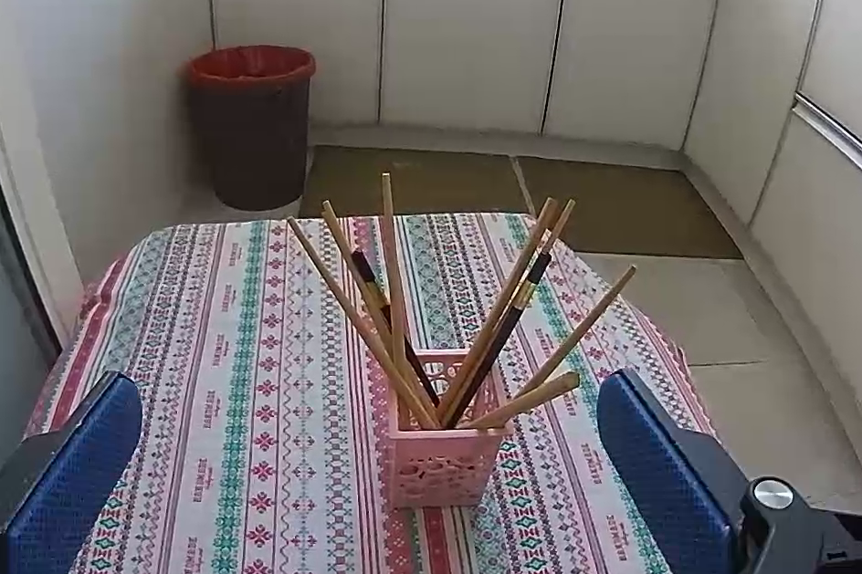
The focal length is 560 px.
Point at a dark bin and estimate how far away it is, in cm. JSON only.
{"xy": [247, 93], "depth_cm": 103.3}
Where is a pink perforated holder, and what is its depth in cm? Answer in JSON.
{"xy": [441, 468], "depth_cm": 35.0}
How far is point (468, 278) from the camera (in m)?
0.603
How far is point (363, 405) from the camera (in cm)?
46.3
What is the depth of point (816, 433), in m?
0.675
